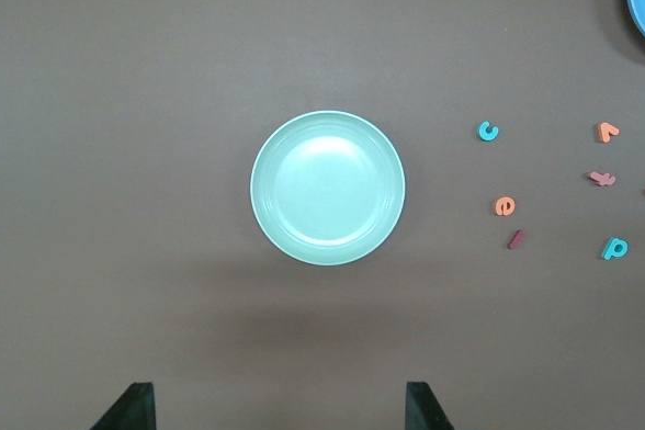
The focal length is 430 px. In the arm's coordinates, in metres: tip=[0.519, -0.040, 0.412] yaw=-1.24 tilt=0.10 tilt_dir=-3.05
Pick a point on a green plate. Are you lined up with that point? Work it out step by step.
Green plate: at (328, 177)
Spot straight below the gripper: (308, 220)
Gap right in the picture: about 0.028 m
Gap up in the picture: about 0.056 m
Picture right, in the arm's axes = (cos(yaw), sin(yaw)) = (cos(-1.24), sin(-1.24)) = (0.325, -0.946)
Picture up, in the arm's axes = (-sin(yaw), cos(yaw)) = (0.946, 0.325)
Move = gap right * picture right + gap up * picture up = 0.028 * (0.325, -0.946) + 0.056 * (0.946, 0.325) = (0.062, -0.008) m
Goal = tip + move = (0.519, -0.040) + (0.062, -0.008) = (0.581, -0.048) m
Length of the move = sqrt(0.062^2 + (-0.008)^2) = 0.063 m
Lined up (within 0.02 m)? 0.063 >= 0.02, so no
